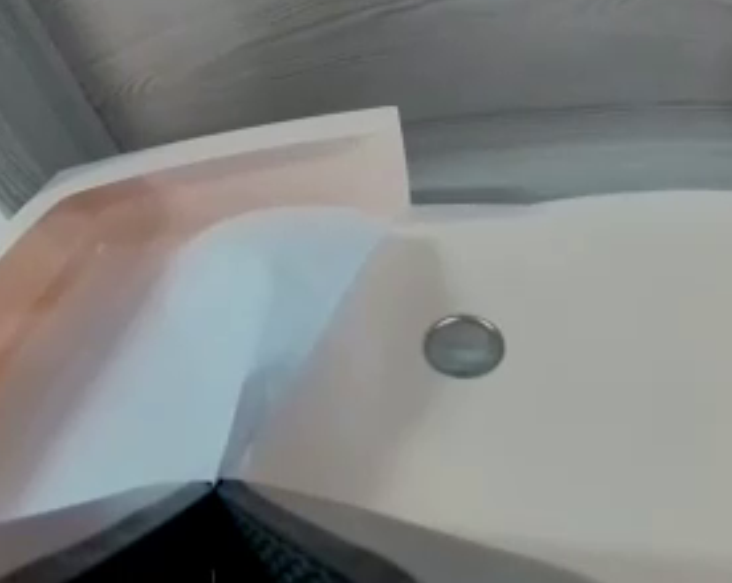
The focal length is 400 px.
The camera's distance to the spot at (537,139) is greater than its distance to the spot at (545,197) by 3.9 cm.
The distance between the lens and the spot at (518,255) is 18.4 cm.
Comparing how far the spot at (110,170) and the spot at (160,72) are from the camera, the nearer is the spot at (110,170).
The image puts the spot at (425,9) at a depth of 22.5 cm.
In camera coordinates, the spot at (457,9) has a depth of 22.4 cm.
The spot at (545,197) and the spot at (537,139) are 6.2 cm apart.
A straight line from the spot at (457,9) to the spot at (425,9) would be 1.9 cm long.
